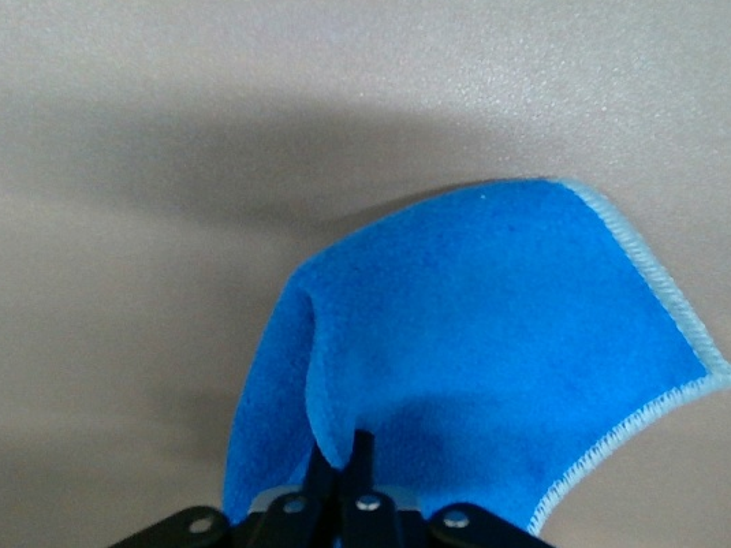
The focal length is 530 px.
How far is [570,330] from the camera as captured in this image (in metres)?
0.15

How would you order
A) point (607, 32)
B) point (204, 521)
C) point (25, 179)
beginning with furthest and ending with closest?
point (25, 179), point (607, 32), point (204, 521)

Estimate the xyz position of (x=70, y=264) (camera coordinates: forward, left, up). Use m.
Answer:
(0.171, 0.094, 0.003)

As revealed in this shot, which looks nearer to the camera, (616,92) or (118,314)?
(616,92)

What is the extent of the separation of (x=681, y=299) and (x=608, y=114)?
0.193 ft

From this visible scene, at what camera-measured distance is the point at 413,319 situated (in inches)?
5.83

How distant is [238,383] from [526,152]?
0.12 m

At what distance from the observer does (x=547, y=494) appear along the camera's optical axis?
0.523 ft

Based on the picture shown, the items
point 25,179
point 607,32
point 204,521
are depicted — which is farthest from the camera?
point 25,179

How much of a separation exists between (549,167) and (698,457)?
0.11m

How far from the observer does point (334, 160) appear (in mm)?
153

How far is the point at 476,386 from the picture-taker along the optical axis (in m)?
0.15

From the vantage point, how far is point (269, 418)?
0.504ft

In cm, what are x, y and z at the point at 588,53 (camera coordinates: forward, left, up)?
(13.9, -6.0, 5.9)

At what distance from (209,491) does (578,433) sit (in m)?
0.13

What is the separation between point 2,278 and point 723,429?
238 millimetres

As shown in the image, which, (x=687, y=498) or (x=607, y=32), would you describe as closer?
(x=607, y=32)

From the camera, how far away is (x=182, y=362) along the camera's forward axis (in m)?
0.18

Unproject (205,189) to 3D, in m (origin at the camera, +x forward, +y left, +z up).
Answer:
(0.160, 0.048, 0.025)

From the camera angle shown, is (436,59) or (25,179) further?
(25,179)

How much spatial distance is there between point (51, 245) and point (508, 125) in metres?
0.15

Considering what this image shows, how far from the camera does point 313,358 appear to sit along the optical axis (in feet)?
0.47

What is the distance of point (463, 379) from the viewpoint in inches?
5.98
